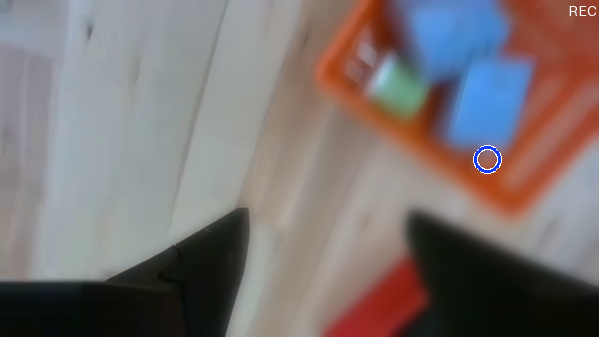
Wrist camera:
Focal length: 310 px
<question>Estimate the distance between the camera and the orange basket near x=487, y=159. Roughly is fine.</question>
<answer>22 cm.</answer>
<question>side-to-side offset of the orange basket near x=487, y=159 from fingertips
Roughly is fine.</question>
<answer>12 cm to the right.</answer>
